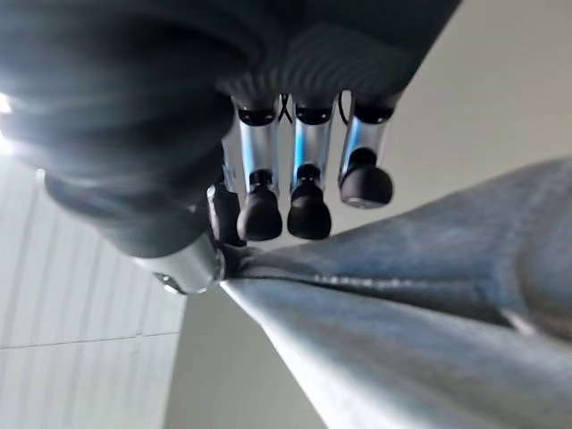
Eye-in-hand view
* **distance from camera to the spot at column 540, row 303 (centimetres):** 7
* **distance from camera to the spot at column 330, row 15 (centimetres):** 6
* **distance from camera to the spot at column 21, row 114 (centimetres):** 5
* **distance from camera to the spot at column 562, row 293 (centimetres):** 7
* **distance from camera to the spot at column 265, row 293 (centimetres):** 11
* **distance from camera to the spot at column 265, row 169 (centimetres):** 14
